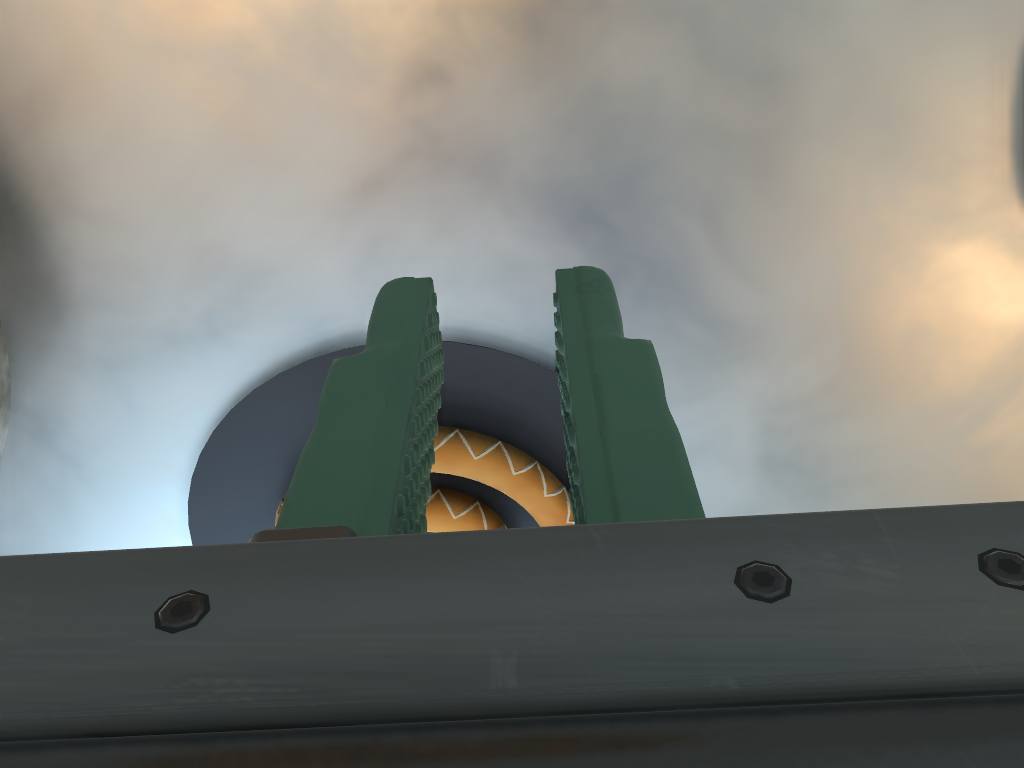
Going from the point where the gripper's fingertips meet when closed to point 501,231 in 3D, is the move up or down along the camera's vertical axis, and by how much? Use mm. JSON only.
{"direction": "up", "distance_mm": 39}

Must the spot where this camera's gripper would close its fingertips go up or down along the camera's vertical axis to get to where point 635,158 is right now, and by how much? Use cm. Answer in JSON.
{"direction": "up", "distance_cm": 6.1}

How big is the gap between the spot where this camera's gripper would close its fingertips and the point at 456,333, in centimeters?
14.5

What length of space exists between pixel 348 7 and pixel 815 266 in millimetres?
178

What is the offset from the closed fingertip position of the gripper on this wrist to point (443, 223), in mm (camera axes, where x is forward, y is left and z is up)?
(120, 21, 42)

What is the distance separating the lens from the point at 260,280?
29.5 cm

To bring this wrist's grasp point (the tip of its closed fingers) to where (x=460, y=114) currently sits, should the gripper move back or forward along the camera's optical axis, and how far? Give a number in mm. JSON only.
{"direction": "forward", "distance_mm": 100}

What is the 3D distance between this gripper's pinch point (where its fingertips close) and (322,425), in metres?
0.055

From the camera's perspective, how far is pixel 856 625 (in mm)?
66

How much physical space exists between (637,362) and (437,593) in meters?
0.063

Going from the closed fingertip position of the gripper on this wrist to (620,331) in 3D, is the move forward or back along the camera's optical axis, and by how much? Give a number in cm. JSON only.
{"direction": "back", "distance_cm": 2.6}

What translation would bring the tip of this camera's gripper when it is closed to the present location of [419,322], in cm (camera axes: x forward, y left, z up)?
(-2.1, 1.3, -0.3)

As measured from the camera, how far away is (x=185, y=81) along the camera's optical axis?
10.16 inches

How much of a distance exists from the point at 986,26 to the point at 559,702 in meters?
0.268

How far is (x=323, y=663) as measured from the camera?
0.218 ft

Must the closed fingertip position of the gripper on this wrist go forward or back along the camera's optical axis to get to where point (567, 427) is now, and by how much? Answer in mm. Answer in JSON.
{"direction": "back", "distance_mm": 43}

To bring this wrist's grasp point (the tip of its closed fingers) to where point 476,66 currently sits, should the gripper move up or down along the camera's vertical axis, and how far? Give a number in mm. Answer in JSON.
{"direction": "up", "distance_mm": 85}

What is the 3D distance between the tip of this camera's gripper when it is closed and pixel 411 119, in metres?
0.127

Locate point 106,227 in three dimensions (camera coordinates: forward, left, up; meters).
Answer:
(0.284, 0.140, 0.054)

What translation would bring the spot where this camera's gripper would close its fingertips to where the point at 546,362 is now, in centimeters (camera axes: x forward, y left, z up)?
(15.0, -1.6, -0.5)
